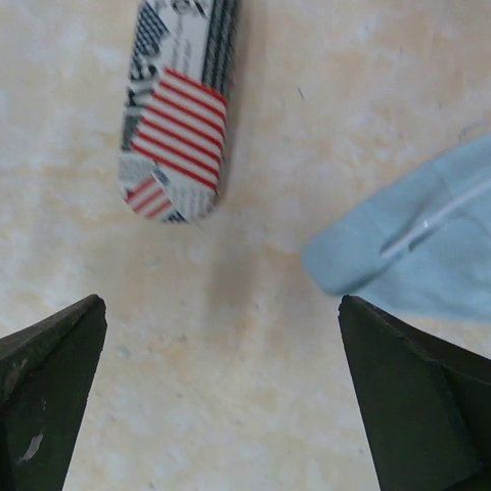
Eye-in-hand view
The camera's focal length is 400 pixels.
Find: distance between gripper tips and the crumpled light-blue cloth at (460, 247).
A. 8.7 cm
B. 15.9 cm
B. 15.9 cm

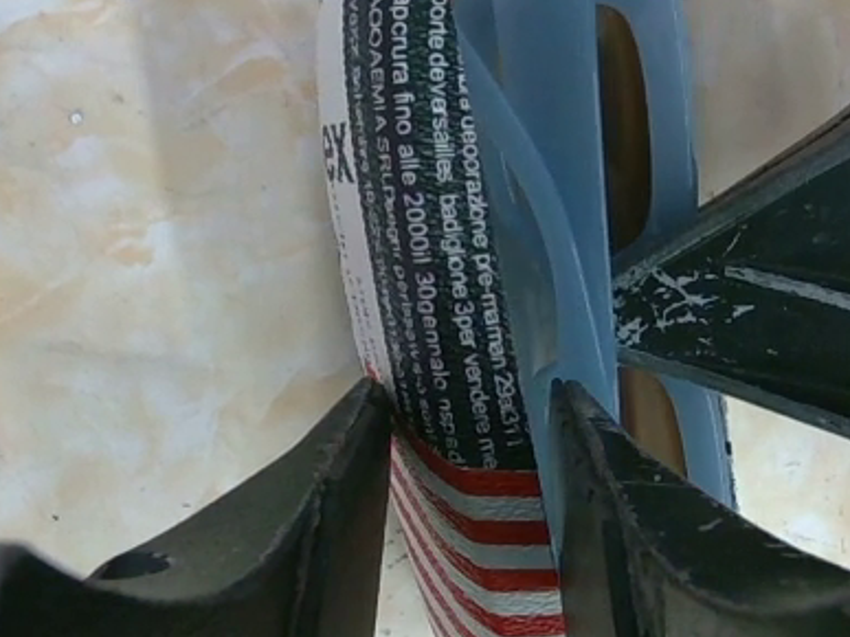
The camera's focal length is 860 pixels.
Find: distance between gripper tips and the sunglasses at (598, 53).
A. 7.2 cm
B. 4.1 cm
A. 7.2 cm

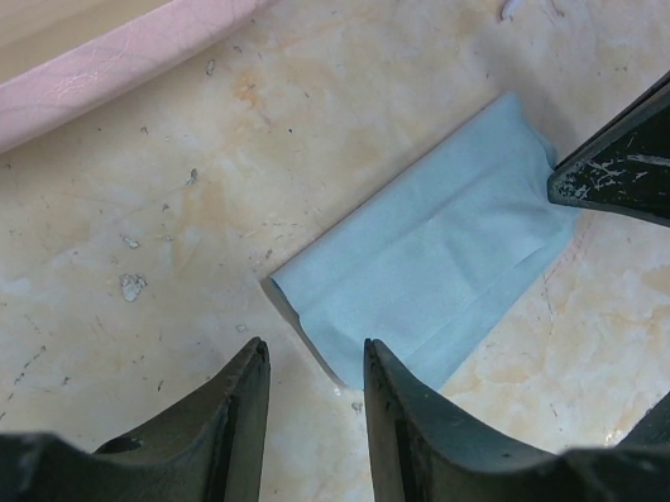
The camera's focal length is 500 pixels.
Find: distance between gripper tips and the blue cloth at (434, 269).
A. 10.4 cm
B. 7.2 cm
C. 3.4 cm
D. 5.0 cm
B. 7.2 cm

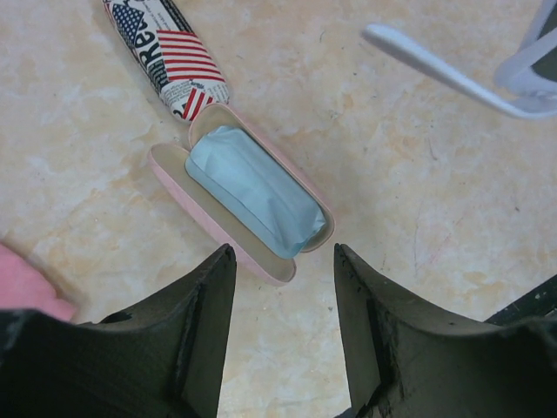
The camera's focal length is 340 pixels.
Find: distance between gripper tips and the open pink case at (208, 228).
A. 13.0 cm
B. 22.8 cm
C. 7.4 cm
D. 39.9 cm
A. 13.0 cm

